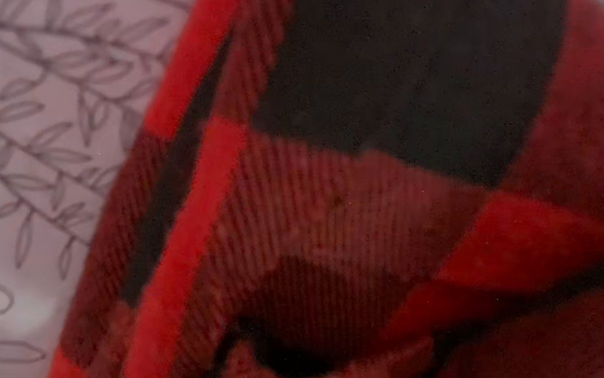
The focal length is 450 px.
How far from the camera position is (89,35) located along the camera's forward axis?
0.167ft

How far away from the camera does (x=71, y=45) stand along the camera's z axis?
5.1 centimetres

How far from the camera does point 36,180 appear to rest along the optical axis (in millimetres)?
55

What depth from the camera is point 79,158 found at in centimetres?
5.7

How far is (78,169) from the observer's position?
5.7cm

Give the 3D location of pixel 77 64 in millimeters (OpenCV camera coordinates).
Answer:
(-28, -14, 52)

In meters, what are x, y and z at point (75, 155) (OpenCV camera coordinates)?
(-0.031, -0.004, 0.056)

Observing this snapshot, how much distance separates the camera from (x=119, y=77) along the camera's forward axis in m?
0.055

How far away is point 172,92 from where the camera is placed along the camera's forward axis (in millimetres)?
57

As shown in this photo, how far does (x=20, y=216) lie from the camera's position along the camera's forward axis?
0.057 meters

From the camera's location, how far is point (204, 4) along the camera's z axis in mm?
54
